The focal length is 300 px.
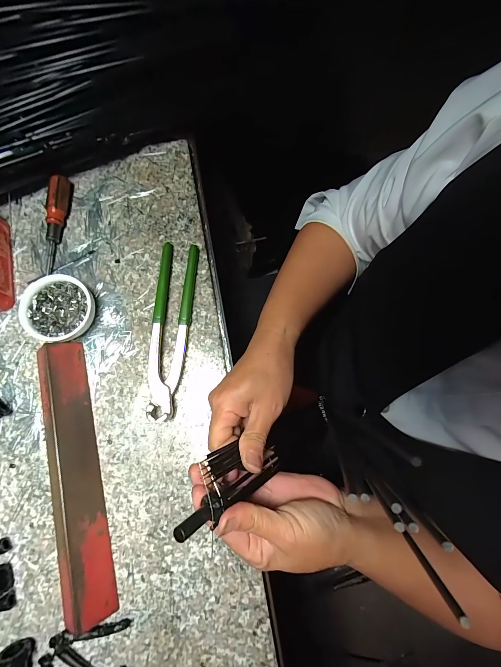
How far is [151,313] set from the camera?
0.34m

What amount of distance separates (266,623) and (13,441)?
1.004 ft

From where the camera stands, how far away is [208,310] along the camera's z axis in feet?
1.13

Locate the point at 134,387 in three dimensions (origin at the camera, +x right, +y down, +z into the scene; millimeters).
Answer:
(-126, 59, 323)

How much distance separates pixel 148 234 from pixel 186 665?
436 millimetres

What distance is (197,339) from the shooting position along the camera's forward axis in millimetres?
335

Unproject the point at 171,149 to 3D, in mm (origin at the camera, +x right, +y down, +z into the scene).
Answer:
(-104, -243, 393)

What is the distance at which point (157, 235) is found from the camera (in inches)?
14.35

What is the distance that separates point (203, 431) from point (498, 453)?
24.4 centimetres

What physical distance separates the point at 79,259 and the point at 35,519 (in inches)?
11.00

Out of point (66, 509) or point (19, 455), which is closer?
point (66, 509)

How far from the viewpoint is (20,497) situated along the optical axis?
299mm

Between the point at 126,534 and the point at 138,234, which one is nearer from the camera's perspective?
the point at 126,534

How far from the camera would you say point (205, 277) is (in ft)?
1.16

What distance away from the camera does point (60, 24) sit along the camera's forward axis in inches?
11.20

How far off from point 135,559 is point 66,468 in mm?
110

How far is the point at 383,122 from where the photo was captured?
570 millimetres

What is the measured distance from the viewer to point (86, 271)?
0.35m

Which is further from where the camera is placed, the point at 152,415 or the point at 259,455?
the point at 152,415

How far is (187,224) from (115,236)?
0.09 metres

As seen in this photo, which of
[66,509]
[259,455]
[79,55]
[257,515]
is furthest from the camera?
[79,55]

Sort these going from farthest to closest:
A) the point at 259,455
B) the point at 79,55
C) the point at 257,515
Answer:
the point at 79,55 → the point at 259,455 → the point at 257,515

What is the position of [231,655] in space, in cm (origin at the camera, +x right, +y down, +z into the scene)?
(-1.7, 29.3, 27.2)
